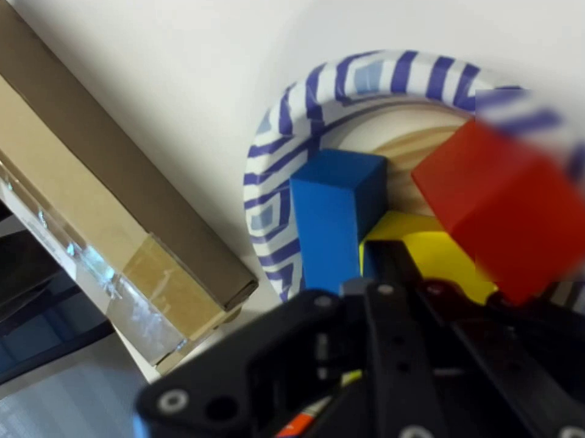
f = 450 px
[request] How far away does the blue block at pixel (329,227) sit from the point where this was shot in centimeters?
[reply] about 17.8 centimeters
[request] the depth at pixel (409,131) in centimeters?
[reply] about 17.7 centimeters
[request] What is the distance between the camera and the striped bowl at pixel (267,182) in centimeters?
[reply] about 18.7 centimeters
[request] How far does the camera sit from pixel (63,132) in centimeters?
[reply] about 23.4 centimeters
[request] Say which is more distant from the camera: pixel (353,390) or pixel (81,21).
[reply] pixel (81,21)
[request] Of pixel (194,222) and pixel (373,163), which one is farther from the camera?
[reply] pixel (194,222)
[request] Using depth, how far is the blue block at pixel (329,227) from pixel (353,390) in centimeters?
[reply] about 9.3 centimeters
